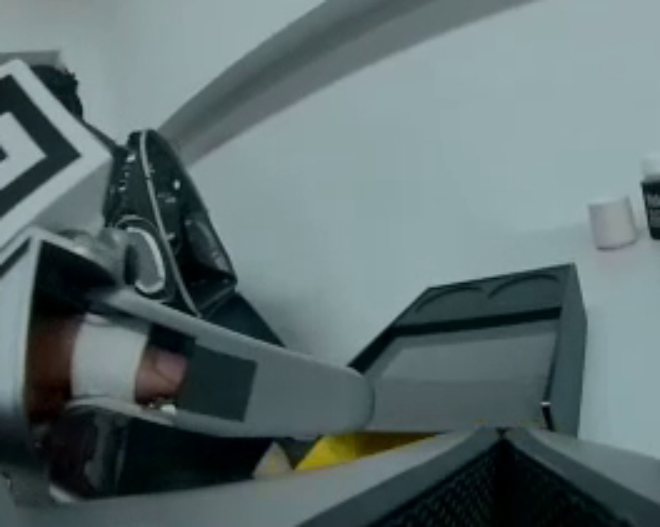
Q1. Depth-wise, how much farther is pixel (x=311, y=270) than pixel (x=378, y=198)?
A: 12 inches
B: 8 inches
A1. A

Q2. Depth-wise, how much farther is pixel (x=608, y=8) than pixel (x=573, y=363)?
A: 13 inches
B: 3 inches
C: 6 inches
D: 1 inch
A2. A

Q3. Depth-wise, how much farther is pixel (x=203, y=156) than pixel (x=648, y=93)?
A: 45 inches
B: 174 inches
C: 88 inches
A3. A

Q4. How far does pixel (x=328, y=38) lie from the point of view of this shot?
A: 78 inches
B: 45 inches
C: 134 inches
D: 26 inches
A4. B

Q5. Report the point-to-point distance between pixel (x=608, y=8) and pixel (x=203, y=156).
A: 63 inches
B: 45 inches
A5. A

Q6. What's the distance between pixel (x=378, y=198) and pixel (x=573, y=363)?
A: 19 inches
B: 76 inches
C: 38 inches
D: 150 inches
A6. C

